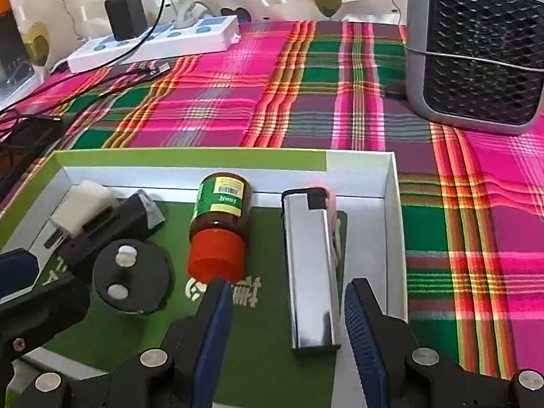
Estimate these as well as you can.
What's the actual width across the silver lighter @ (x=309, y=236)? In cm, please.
2 centimeters

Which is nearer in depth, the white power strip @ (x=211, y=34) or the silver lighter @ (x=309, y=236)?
the silver lighter

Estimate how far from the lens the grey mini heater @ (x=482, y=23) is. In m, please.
0.20 meters

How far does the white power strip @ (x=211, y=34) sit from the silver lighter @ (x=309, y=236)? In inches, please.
13 inches

